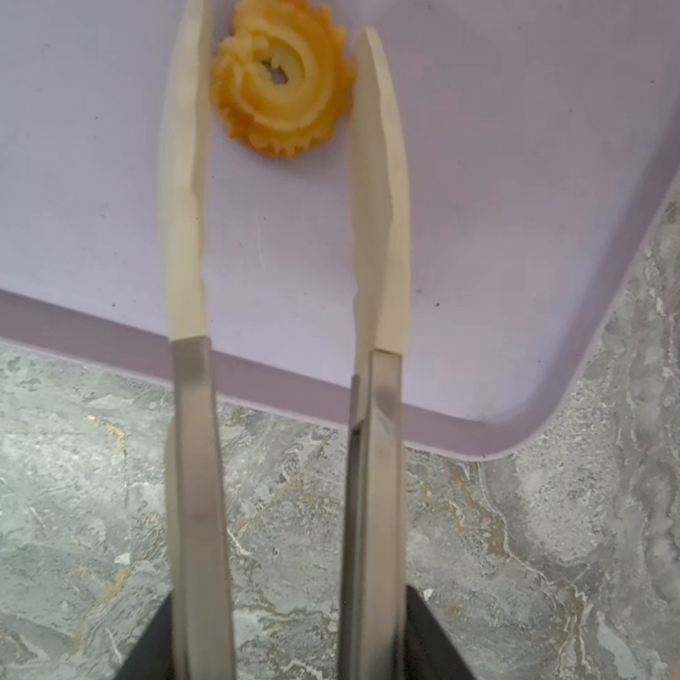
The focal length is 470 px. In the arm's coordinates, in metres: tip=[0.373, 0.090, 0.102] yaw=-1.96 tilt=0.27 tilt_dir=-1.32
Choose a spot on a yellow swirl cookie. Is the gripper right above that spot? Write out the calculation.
Yellow swirl cookie: pixel (283, 73)
Where the gripper would land: (320, 618)
Gap right in the picture ~ 0.007 m (measured in the arm's xy plane; from this camera angle, the point appears left of the landing spot)
Gap up in the picture ~ 0.107 m
Picture right, in the arm's axes = (cos(yaw), sin(yaw)) = (cos(-1.96), sin(-1.96)) = (-0.379, -0.925)
Picture up, in the arm's axes = (-sin(yaw), cos(yaw)) = (0.925, -0.379)
Move = gap right * picture right + gap up * picture up = 0.007 * (-0.379, -0.925) + 0.107 * (0.925, -0.379) = (0.096, -0.047) m
Target = tip + move = (0.373, 0.090) + (0.096, -0.047) = (0.469, 0.043) m
Length of the move = sqrt(0.096**2 + (-0.047)**2) = 0.107 m
Lined up (within 0.02 m)? 0.107 >= 0.02, so no
